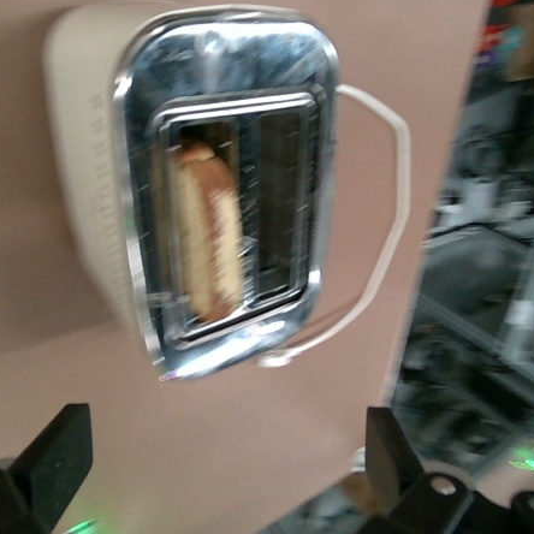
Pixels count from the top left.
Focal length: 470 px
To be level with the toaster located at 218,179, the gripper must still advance 10 centimeters.
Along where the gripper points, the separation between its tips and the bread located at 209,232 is 11 centimeters.
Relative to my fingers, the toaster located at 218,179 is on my left.
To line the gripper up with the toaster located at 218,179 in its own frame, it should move 1 centimeter left and 9 centimeters up.
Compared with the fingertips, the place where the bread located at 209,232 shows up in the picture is higher.
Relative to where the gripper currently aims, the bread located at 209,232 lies 2 centimeters left and 6 centimeters up.
